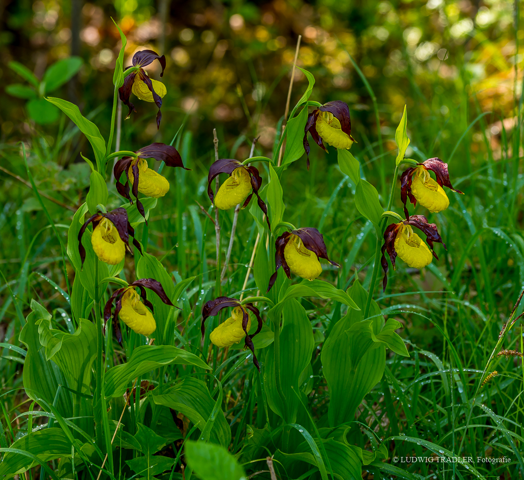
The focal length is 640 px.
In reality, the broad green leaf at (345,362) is 5 cm wide.
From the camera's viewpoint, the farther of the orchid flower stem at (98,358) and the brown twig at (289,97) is the brown twig.
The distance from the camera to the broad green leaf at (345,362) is 52 cm.
